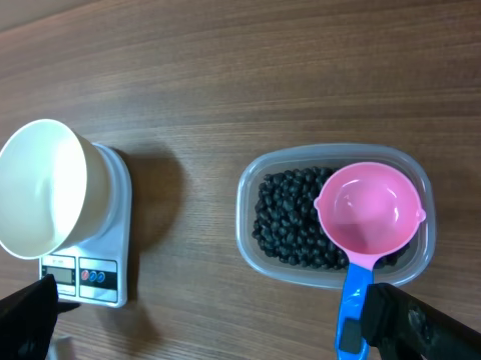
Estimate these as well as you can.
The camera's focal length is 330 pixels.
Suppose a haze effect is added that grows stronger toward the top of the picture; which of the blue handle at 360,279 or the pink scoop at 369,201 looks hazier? the pink scoop
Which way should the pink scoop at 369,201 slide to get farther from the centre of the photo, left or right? right
